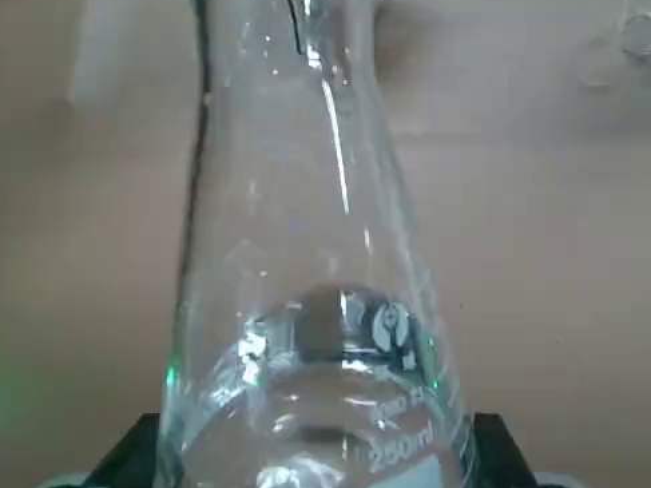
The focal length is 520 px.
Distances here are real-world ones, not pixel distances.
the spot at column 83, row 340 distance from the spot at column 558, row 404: 46.6 centimetres
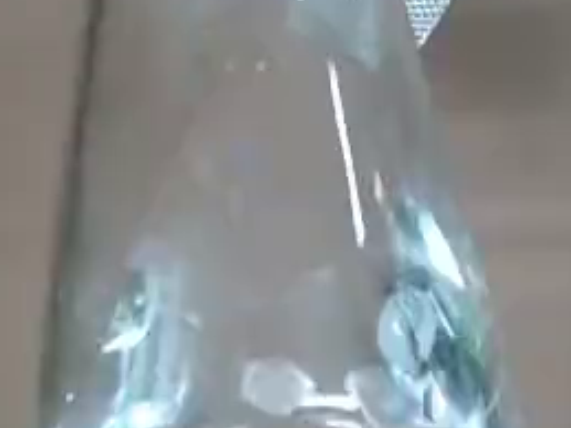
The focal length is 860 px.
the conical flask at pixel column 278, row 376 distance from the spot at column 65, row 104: 27.0 centimetres
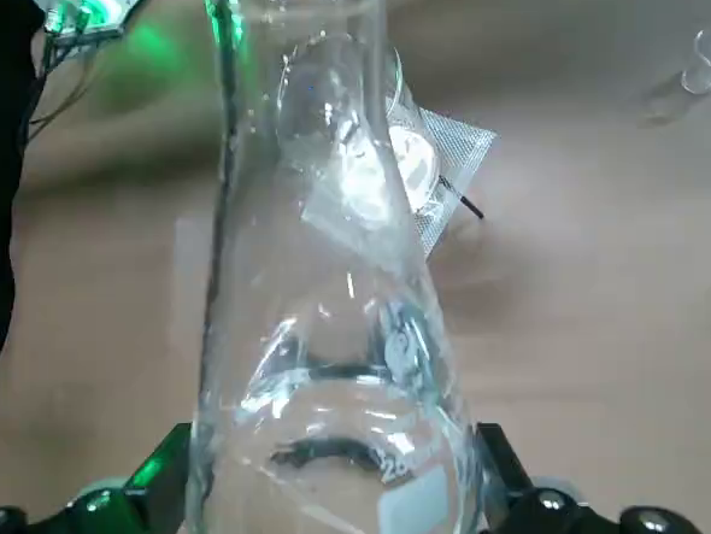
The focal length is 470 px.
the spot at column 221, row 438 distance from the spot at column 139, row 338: 51.1 centimetres
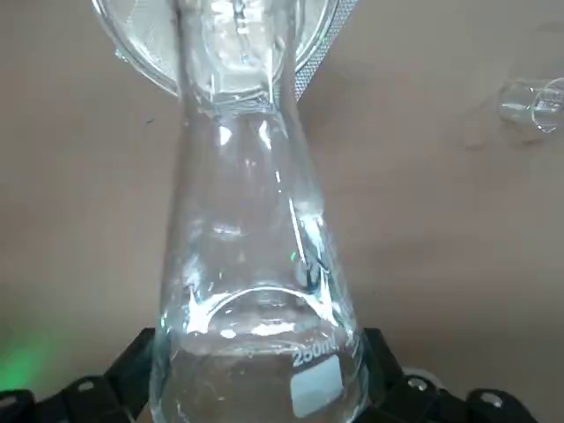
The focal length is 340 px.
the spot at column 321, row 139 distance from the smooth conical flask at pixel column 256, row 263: 18.8 centimetres
